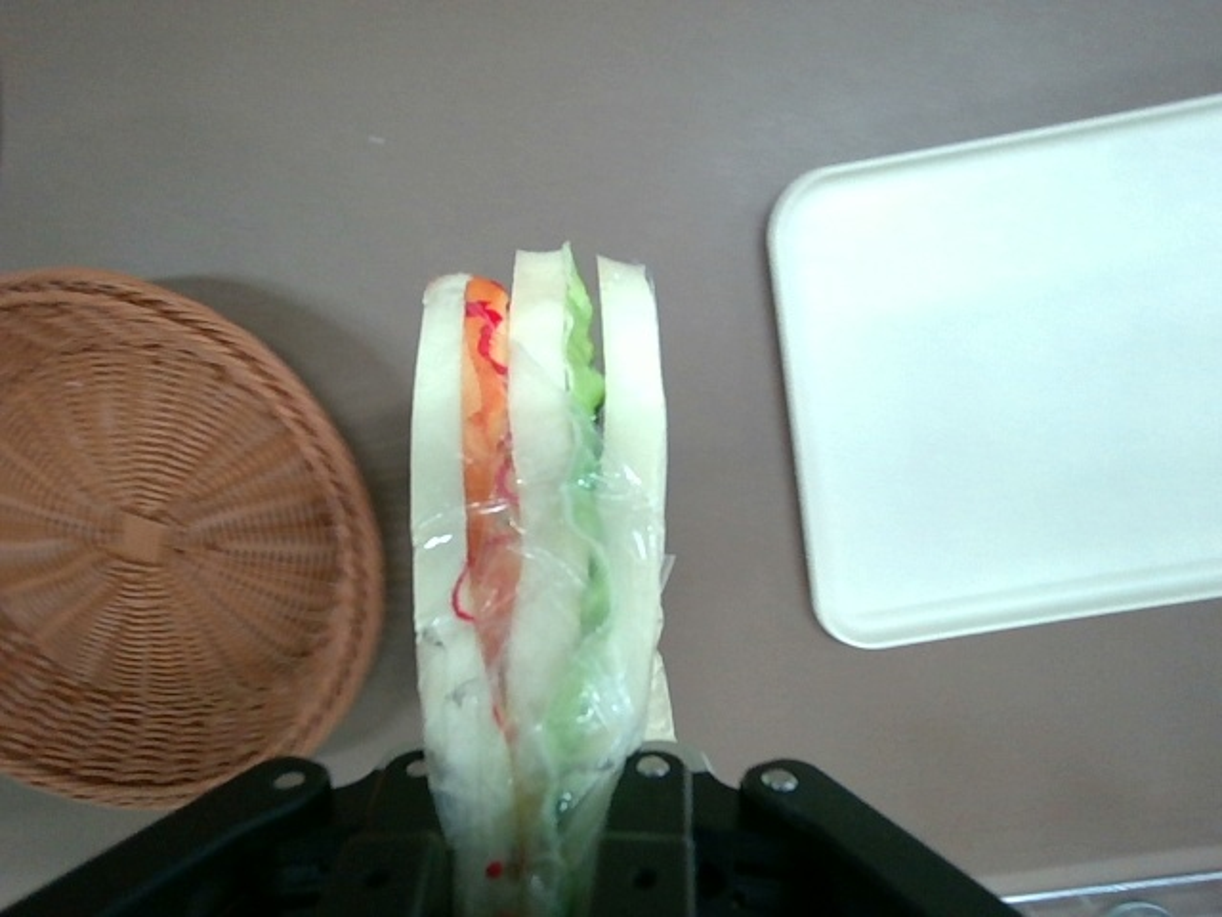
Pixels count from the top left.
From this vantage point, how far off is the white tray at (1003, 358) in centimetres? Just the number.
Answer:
39.6
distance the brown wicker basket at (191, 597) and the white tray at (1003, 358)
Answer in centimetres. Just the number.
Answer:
47.2
